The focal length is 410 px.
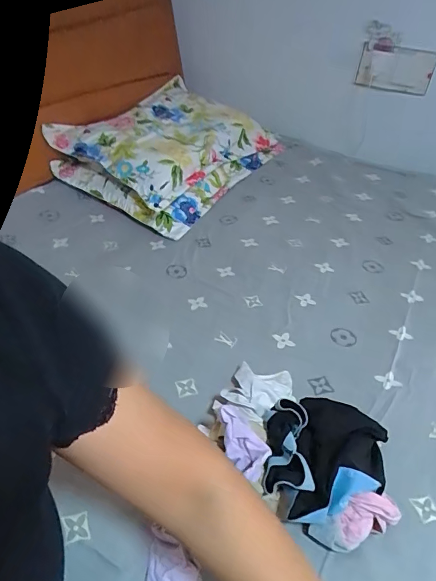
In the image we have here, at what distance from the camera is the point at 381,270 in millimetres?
1067

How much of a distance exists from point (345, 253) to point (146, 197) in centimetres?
58.1

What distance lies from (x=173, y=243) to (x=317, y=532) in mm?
795

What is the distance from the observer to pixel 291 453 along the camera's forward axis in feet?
1.873

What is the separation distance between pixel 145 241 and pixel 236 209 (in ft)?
1.088

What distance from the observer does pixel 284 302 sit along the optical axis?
968 millimetres

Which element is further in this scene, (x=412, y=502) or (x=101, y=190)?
(x=101, y=190)

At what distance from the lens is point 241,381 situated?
74.9cm

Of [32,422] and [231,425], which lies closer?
[32,422]

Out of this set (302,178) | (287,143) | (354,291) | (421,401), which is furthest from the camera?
(287,143)

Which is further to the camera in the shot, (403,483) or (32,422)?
(403,483)

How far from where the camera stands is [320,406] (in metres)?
0.663

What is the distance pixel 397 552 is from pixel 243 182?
1.170 m

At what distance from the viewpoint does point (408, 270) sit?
3.514 feet

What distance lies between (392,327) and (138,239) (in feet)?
2.311

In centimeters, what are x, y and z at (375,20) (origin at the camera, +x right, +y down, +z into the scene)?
(50.4, -86.6, 130.8)

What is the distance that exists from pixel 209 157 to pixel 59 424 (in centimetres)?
128.4

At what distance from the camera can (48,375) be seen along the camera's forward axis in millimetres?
229

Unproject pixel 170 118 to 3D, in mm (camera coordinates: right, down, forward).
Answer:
(-172, -627, 1486)

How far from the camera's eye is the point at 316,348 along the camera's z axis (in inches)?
33.80

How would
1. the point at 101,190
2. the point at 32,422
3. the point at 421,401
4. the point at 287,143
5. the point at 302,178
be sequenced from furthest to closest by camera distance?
the point at 287,143, the point at 302,178, the point at 101,190, the point at 421,401, the point at 32,422

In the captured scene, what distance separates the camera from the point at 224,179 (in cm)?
142.6

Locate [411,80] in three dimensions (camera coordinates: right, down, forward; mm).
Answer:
(668, -725, 1405)
